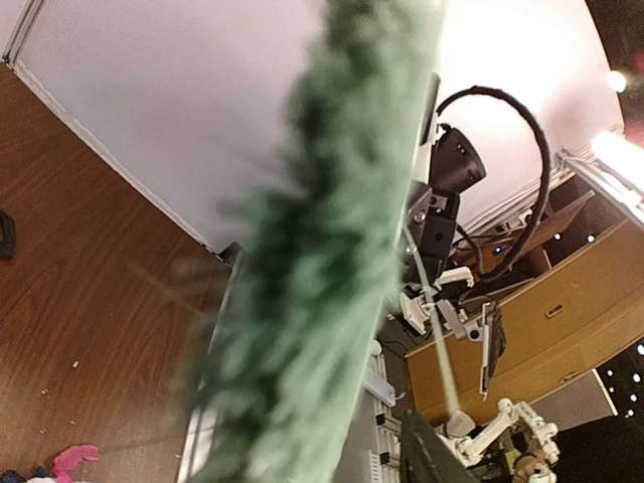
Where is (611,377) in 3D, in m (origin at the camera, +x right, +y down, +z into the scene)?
(3.750, 1.686, 3.243)

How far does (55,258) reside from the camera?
37.9cm

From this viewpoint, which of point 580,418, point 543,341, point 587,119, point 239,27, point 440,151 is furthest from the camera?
point 580,418

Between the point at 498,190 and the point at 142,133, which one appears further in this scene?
the point at 498,190

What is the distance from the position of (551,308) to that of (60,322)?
293.2 centimetres

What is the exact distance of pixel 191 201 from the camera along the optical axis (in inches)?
26.51

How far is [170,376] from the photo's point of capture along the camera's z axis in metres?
0.447

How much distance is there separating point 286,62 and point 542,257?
156.37 inches

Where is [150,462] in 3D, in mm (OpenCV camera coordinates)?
(-234, 273, 339)

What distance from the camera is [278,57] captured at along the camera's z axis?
51.1 centimetres

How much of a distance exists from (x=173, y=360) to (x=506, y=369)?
102.33 inches

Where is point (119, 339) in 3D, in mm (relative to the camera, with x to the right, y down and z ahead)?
(-302, 125, 409)

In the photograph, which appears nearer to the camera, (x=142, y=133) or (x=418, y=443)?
(x=418, y=443)

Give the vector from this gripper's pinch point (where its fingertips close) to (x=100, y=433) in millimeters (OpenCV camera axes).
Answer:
(-285, 170, 216)

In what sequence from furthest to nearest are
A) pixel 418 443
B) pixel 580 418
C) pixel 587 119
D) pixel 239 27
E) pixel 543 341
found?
pixel 580 418 > pixel 543 341 > pixel 587 119 > pixel 239 27 > pixel 418 443

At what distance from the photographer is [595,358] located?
2077 millimetres

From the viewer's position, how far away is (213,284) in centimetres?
64.0

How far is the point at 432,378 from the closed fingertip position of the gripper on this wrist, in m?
3.036

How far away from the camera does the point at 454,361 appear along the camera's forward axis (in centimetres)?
272.6

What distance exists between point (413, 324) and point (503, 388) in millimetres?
1620

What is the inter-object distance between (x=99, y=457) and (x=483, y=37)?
852mm

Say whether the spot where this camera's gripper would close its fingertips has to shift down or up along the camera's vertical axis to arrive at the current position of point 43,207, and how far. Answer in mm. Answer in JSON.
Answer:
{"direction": "up", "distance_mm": 121}

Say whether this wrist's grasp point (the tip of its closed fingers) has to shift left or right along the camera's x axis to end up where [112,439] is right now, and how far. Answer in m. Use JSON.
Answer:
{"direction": "left", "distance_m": 0.274}

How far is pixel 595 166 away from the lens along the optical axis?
1.660ft

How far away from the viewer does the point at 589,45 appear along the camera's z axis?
1.484 ft

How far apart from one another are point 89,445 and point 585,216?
15.974ft

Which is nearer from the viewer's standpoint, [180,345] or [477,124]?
[180,345]
